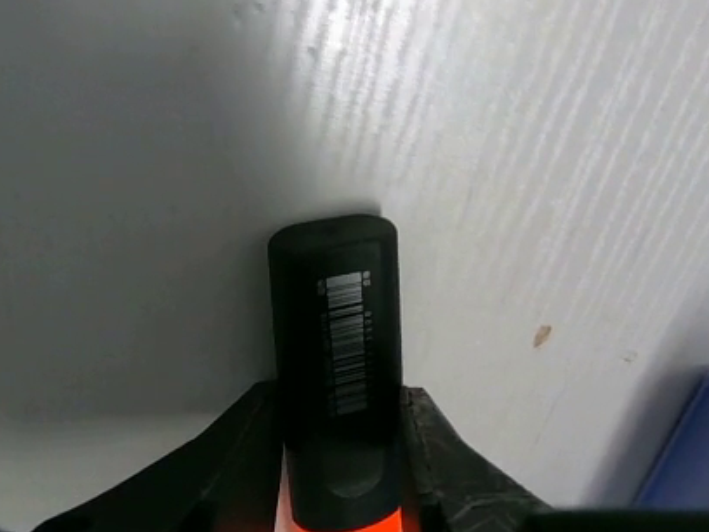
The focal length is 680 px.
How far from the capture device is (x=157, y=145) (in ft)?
0.379

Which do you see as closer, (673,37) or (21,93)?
(21,93)

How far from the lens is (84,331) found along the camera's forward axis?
0.129m

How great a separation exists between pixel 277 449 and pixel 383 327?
3.1 cm

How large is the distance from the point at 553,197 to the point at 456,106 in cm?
3.1

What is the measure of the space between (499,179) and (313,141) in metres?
0.039

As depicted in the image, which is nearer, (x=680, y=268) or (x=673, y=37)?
(x=673, y=37)

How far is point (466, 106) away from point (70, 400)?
0.096 m

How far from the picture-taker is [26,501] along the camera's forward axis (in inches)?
5.80

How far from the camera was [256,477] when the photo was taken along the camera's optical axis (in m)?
0.107

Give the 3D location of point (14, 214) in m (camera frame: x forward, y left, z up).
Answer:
(0.115, 0.057, 0.008)

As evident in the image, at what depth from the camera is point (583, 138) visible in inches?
5.35

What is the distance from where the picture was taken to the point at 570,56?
126mm

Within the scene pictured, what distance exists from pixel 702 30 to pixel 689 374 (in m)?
0.095

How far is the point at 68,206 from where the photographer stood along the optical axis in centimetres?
11.7

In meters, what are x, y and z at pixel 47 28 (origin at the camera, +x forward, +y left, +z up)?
(0.103, 0.045, 0.034)

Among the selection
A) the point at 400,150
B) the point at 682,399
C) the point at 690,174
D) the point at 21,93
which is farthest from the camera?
the point at 682,399

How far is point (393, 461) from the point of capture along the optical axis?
14.9 cm

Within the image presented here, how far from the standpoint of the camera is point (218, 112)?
0.378 ft

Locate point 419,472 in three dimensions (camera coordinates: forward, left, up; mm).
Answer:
(92, -9, -28)

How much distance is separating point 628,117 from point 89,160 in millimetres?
101

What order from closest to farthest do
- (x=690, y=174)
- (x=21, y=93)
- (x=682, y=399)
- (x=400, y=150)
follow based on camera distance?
(x=21, y=93)
(x=400, y=150)
(x=690, y=174)
(x=682, y=399)
